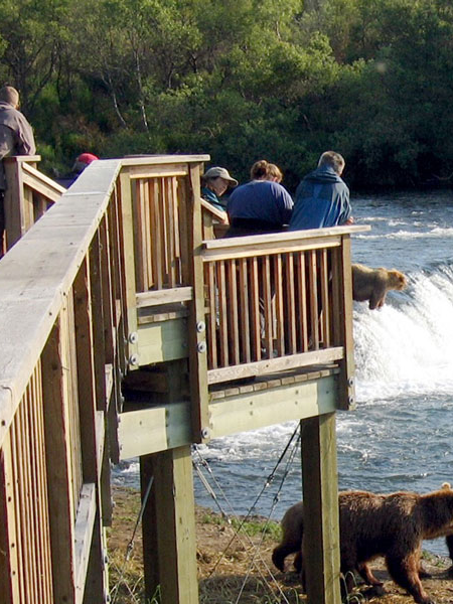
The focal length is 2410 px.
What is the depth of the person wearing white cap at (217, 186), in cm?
1823.4
